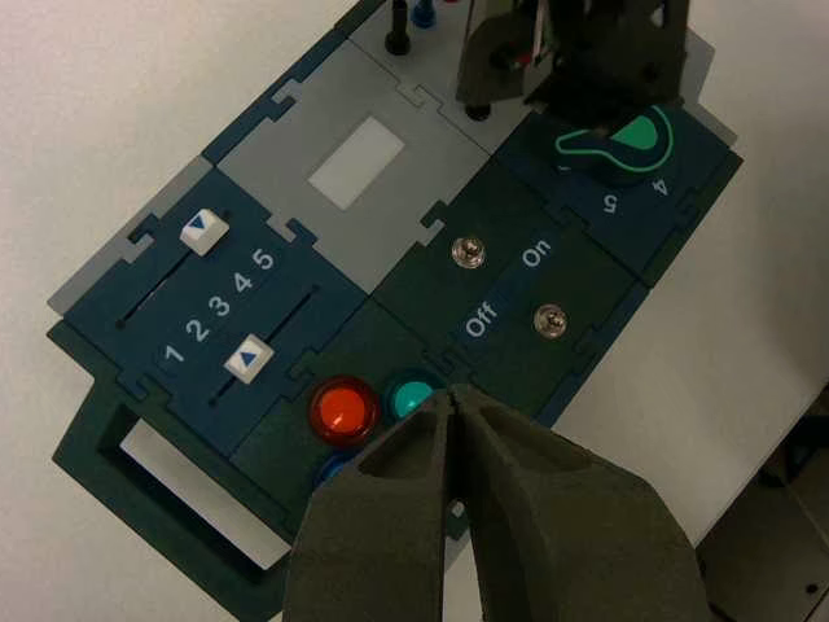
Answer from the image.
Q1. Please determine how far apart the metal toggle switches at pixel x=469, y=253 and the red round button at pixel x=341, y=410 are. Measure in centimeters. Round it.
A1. It comes to 10 cm.

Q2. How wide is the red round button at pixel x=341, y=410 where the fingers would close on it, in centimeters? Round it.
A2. The red round button at pixel x=341, y=410: about 3 cm.

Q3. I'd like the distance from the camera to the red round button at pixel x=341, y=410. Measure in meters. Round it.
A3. About 0.25 m from the camera.

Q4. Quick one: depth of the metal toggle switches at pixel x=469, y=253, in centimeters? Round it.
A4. It's 28 cm away.

